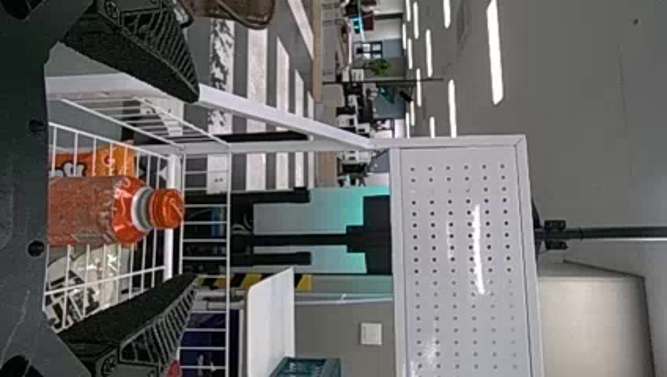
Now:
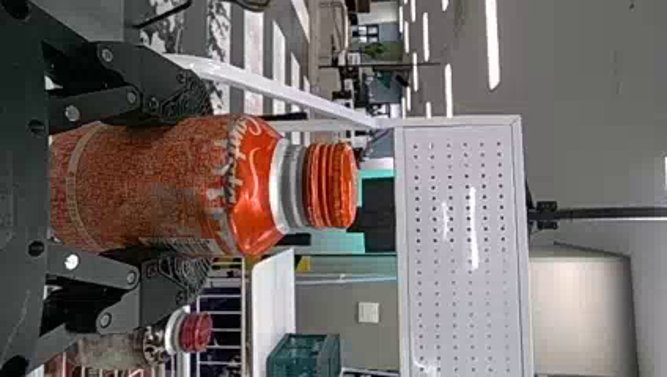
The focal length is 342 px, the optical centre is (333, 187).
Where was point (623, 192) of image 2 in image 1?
[634, 209]
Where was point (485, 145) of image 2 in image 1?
[487, 167]
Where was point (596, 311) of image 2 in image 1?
[611, 334]
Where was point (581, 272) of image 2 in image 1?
[593, 291]
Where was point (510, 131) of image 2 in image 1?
[514, 152]
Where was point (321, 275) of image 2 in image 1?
[321, 295]
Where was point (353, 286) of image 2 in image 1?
[354, 307]
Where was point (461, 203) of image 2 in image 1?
[463, 229]
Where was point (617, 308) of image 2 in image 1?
[633, 331]
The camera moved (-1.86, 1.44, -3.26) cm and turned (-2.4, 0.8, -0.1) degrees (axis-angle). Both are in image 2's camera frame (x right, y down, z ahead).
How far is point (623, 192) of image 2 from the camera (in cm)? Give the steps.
Match in image 1: (634, 209)
Lens distortion: small
With the camera's turn undone = (634, 209) rotated by (2.4, -0.8, 0.1) degrees = (625, 195)
Shift in y = 195 − 192 = 3 px, too small to triangulate
Depth by eye ≈ 197.4 cm
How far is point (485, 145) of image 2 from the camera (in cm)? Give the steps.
Match in image 1: (487, 167)
Lens distortion: small
With the camera's turn undone = (487, 167) rotated by (2.4, -0.8, 0.1) degrees = (482, 153)
Shift in y = 153 − 145 = 8 px, too small to triangulate
Depth by eye ≈ 51.2 cm
